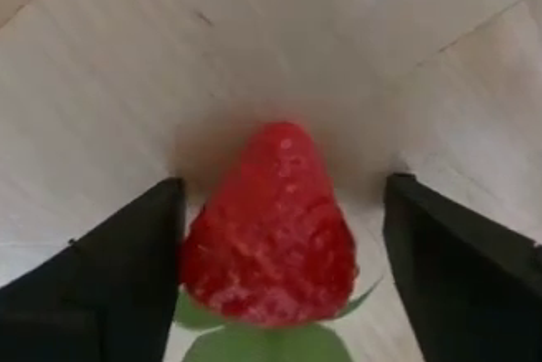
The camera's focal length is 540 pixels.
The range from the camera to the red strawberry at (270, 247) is 9.2 centimeters.
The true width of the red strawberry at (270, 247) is 3.0 centimeters.
